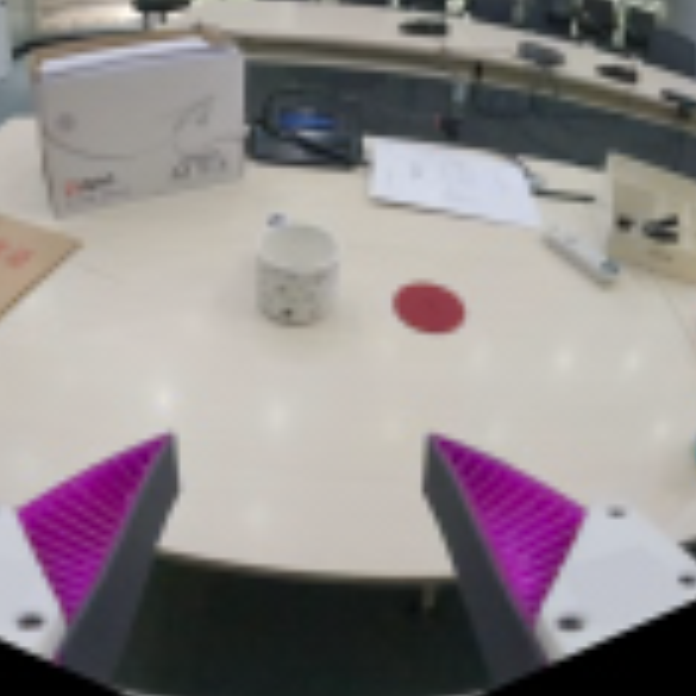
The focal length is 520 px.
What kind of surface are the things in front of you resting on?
They are resting on a smooth, cream-coloured table.
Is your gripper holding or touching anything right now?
No, my gripper is open and isn't holding or touching anything.
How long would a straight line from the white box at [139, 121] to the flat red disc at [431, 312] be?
As the crow flies, the white box at [139, 121] to the flat red disc at [431, 312] is 47.9 centimetres.
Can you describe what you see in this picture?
My open gripper with purple ridged pads faces a pale table holding a light-coloured cup, a flat red disc, a white box, some papers and a few other items.
